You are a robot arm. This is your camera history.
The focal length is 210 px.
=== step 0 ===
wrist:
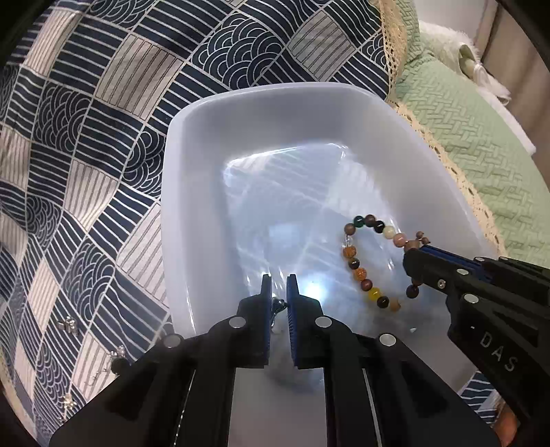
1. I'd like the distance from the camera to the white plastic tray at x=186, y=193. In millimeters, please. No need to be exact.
118 mm
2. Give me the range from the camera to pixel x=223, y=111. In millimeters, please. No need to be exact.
173 mm
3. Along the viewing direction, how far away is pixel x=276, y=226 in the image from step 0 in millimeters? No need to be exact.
181 mm
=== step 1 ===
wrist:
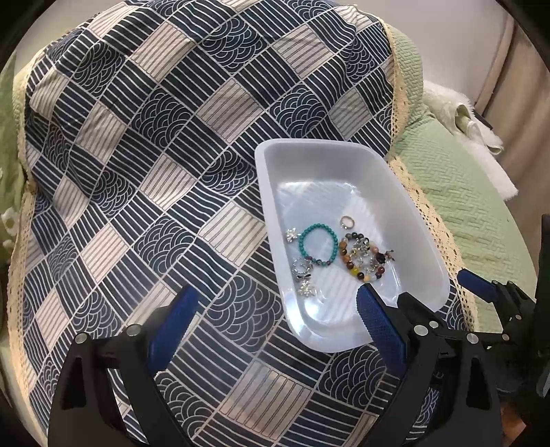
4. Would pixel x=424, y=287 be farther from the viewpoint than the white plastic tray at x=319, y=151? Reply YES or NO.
NO
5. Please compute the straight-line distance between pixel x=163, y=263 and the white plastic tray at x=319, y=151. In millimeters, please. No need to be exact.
278 mm
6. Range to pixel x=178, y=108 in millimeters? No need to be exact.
238 mm
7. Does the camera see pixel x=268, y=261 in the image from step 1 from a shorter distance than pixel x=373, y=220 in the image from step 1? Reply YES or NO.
YES
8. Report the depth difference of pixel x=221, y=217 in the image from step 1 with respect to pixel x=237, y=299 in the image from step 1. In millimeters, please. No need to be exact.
59 mm
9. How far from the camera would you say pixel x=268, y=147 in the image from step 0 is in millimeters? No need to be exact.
218 mm
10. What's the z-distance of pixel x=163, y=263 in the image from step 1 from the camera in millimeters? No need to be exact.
239 mm
